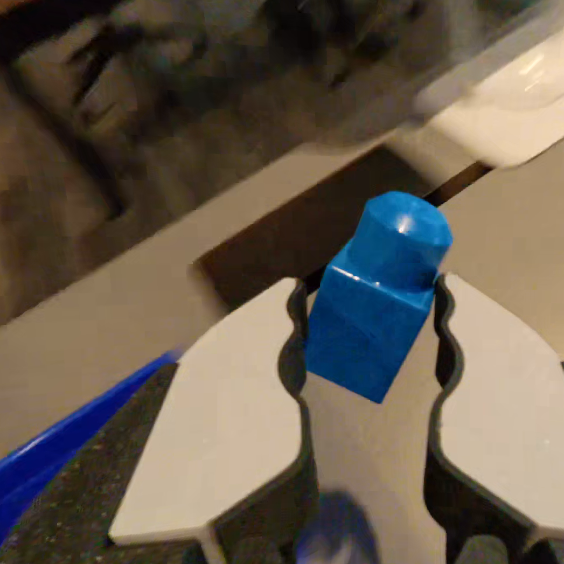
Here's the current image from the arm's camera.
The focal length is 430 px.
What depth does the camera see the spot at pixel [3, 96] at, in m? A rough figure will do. The depth is 2.61 m.
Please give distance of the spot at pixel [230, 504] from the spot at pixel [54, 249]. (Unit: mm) It's about 1963 mm.
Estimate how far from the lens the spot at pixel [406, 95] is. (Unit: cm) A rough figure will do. It's roughly 52 cm from the lens.
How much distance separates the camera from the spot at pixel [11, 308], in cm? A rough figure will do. Roughly 174 cm.
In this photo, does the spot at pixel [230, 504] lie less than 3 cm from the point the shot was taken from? No
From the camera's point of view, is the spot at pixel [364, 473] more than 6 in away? Yes
